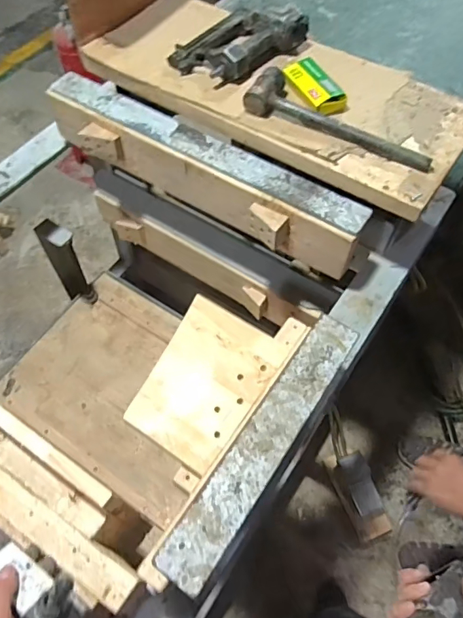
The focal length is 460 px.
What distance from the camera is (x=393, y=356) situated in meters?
1.503

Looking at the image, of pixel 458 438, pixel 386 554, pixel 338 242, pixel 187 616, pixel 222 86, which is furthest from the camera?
pixel 458 438

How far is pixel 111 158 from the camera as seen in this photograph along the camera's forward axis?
0.940 m

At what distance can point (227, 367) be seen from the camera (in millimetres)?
651

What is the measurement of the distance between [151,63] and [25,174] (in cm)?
34.8

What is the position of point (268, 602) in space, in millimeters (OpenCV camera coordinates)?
(99, 781, 1197)

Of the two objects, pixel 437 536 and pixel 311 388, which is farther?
pixel 437 536

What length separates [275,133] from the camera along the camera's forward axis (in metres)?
0.824

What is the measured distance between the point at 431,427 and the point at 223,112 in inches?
43.05

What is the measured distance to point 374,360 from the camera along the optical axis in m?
1.489

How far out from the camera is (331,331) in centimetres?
66.2

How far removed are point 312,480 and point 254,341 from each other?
2.721 feet

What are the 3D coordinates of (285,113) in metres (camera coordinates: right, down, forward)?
(0.093, -0.334, 0.817)

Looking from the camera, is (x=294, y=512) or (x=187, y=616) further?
(x=294, y=512)

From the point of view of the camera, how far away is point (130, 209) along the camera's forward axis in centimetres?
109.6

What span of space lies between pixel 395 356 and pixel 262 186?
930mm

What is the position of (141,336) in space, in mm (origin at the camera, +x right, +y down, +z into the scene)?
(-257, 80, 1318)

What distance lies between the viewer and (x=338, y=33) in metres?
1.318

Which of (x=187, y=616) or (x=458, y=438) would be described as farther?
(x=458, y=438)

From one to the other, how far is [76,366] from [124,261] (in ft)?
1.519

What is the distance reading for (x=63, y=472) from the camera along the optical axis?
21.45 inches

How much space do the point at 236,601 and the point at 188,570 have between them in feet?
2.753

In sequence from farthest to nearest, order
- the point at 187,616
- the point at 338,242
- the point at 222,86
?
the point at 222,86
the point at 338,242
the point at 187,616
